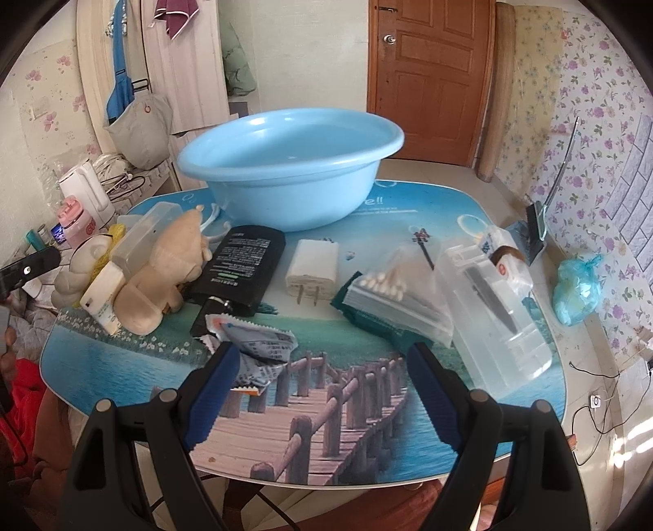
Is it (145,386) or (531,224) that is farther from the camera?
(531,224)

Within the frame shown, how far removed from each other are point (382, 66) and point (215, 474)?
1.762 meters

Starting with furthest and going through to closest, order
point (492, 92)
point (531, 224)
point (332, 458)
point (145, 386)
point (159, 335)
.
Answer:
point (492, 92) > point (531, 224) > point (159, 335) > point (145, 386) > point (332, 458)

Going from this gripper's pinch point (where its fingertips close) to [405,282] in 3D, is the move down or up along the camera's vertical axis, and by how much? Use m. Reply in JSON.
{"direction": "up", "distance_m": 0.032}

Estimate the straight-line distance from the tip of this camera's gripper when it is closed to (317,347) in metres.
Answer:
0.047

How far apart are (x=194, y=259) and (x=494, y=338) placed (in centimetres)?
22.4

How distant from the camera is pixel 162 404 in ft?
0.199

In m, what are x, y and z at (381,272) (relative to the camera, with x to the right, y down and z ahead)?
(0.040, -0.002, 0.170)

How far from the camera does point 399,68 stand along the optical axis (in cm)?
109.2

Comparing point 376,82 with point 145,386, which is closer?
point 145,386

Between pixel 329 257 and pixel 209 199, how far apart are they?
233 millimetres

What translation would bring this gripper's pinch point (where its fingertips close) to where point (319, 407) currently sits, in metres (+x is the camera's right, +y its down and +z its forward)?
(-0.003, 0.047, 0.015)

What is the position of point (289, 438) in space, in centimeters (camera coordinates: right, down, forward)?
(-2.1, 10.0, 13.0)

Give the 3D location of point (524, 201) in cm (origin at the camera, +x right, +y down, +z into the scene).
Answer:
(127.1, -46.6, 115.7)

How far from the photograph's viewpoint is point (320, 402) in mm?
146

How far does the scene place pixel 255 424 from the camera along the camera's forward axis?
0.135 metres

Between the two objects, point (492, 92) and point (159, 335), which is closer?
point (159, 335)

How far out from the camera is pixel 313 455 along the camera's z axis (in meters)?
0.123

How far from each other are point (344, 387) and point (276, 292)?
96 mm

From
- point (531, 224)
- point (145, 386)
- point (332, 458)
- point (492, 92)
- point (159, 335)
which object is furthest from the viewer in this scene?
point (492, 92)

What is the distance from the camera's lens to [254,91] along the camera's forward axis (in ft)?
3.840

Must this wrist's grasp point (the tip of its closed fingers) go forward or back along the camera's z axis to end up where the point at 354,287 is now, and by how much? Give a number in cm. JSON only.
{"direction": "forward", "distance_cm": 3.0}

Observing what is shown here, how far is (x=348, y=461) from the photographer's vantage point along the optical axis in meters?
0.119

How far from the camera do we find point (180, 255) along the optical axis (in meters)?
0.177

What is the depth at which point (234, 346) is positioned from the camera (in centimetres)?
10.5

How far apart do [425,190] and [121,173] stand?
3.500 ft

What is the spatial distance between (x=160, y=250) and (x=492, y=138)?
191.4 cm
